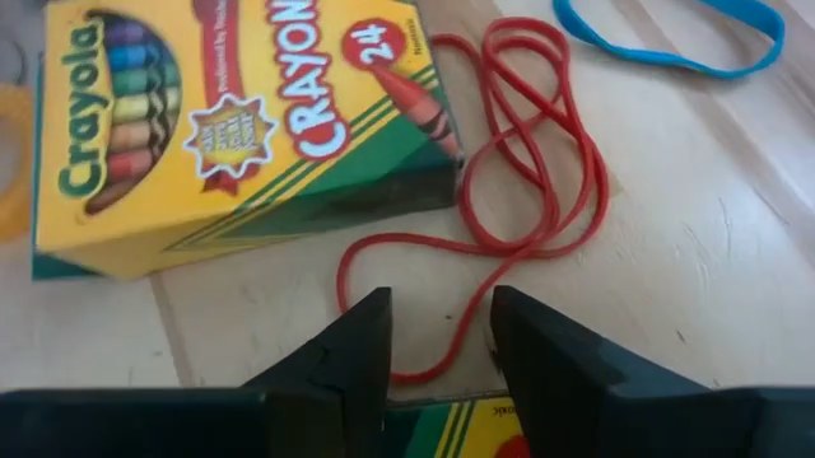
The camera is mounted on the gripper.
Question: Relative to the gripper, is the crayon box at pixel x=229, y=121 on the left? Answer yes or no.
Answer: yes

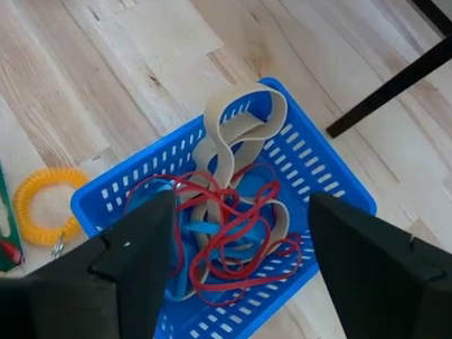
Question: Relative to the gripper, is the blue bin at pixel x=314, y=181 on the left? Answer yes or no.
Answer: no

